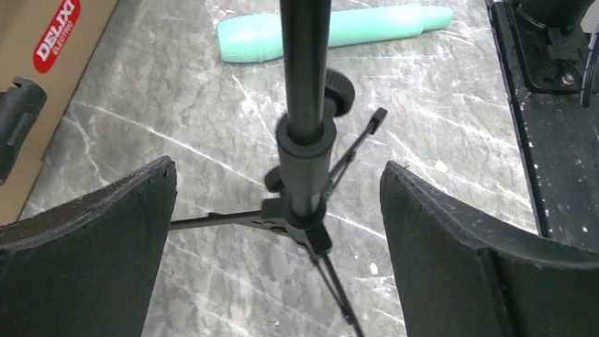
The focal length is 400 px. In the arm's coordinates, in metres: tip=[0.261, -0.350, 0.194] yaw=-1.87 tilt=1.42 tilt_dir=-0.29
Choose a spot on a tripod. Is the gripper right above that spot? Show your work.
Tripod: pixel (302, 180)
Going straight down, the gripper lands at: (278, 167)
Offset right in the image ≈ 0.008 m
Offset up in the image ≈ -0.007 m
Image right, in the arm's axes = (cos(yaw), sin(yaw)) = (cos(-1.87), sin(-1.87)) = (-0.295, -0.956)
Image up, in the arm's axes = (-sin(yaw), cos(yaw)) = (0.956, -0.295)
Move = offset right * image right + offset up * image up = 0.008 * (-0.295, -0.956) + (-0.007) * (0.956, -0.295) = (-0.009, -0.006) m
New position = tip + move = (0.261, -0.350) + (-0.009, -0.006) = (0.252, -0.356) m
Length of the move = sqrt((-0.009)^2 + (-0.006)^2) = 0.011 m
Lined up (within 0.02 m)? 0.011 < 0.02, so yes
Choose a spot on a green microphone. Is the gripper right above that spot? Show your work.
Green microphone: pixel (248, 33)
Going straight down, the gripper lands at: (278, 167)
Offset right in the image ≈ -0.041 m
Offset up in the image ≈ 0.191 m
Image right, in the arm's axes = (cos(yaw), sin(yaw)) = (cos(-1.87), sin(-1.87)) = (-0.295, -0.956)
Image up, in the arm's axes = (-sin(yaw), cos(yaw)) = (0.956, -0.295)
Move = offset right * image right + offset up * image up = -0.041 * (-0.295, -0.956) + 0.191 * (0.956, -0.295) = (0.195, -0.017) m
New position = tip + move = (0.261, -0.350) + (0.195, -0.017) = (0.456, -0.367) m
Length of the move = sqrt(0.195^2 + (-0.017)^2) = 0.196 m
Lined up (within 0.02 m)? 0.196 >= 0.02, so no
